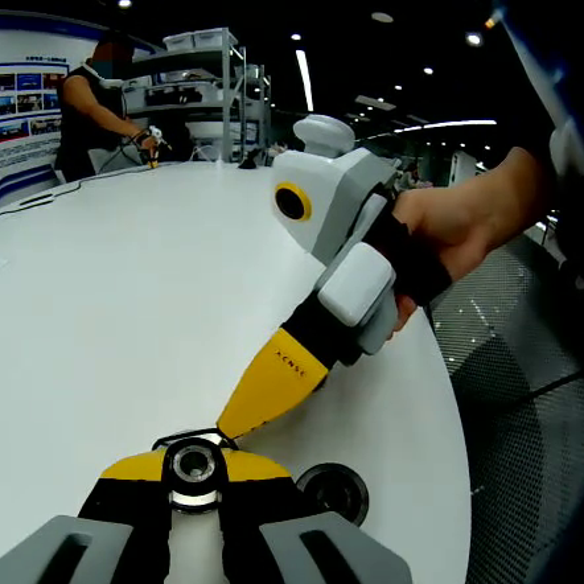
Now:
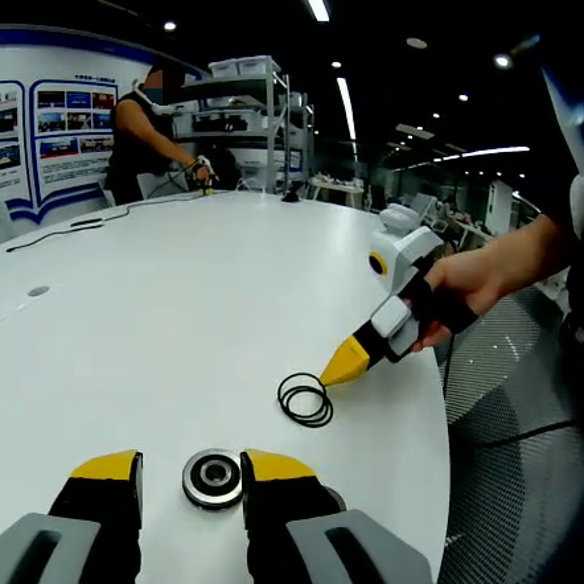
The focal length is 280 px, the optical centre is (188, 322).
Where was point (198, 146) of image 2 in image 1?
[152, 120]
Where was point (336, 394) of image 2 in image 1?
hidden
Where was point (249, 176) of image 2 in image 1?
[204, 146]
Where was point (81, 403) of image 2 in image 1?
[24, 388]
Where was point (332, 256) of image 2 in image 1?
hidden
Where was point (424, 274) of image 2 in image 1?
moved
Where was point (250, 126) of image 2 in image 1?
[205, 97]
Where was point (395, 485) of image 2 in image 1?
[409, 452]
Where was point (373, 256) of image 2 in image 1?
moved
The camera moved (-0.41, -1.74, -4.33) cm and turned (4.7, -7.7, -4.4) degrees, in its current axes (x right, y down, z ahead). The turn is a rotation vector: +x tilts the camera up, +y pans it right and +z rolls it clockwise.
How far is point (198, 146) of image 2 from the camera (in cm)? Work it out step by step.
In image 1: (152, 120)
Lens distortion: too large to triangulate
Depth ~ 272.9 cm
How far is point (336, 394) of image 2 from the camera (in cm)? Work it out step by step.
In image 1: hidden, so can't triangulate
Depth ~ 22.9 cm
